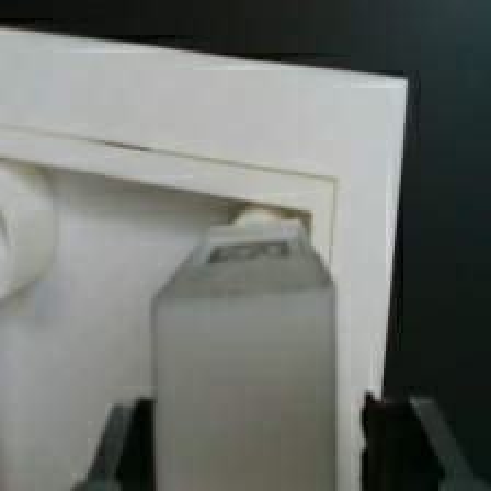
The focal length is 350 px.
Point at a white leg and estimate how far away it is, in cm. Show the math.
Location: (248, 351)
Opposite edges: (154, 355), (334, 355)
Span in the image = 334 - 154 = 180 px
Actual span ≈ 3.7 cm
Depth = focal length × actual span / span in the image = 350 × 3.7 / 180 = 7.2 cm
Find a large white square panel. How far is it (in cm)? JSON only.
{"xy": [132, 286], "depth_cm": 16.3}
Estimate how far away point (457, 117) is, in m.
0.139
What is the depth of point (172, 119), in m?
0.126
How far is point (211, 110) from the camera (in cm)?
12.4
